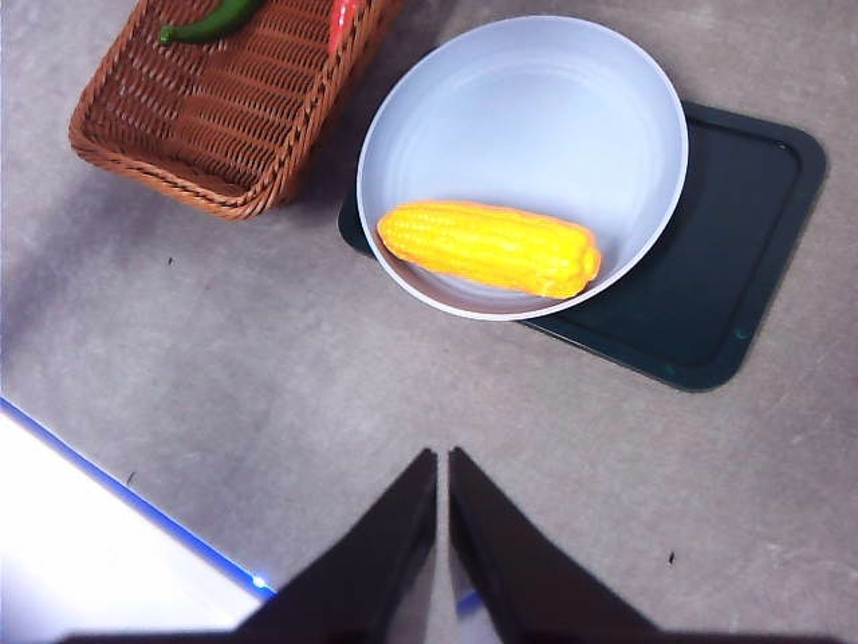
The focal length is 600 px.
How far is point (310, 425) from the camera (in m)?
0.39
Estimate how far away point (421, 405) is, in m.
0.37
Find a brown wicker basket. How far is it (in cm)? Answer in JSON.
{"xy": [212, 124], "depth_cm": 46.5}
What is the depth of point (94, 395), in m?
0.44
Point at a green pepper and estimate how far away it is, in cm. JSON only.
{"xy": [221, 23], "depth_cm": 46.8}
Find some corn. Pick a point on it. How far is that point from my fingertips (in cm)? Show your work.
Where the fingertips would meet: at (444, 465), depth ≈ 12.3 cm
Corn: at (534, 254), depth ≈ 32.2 cm
Forward = object depth − fingertip depth = 32.2 − 12.3 = 19.9 cm
Right of the fingertips ≈ 4.9 cm
Down from the fingertips ≈ -6.5 cm
Distance = √(forward² + right² + down²) = √(19.9² + 4.9² + (-6.5)²) = 21.5 cm
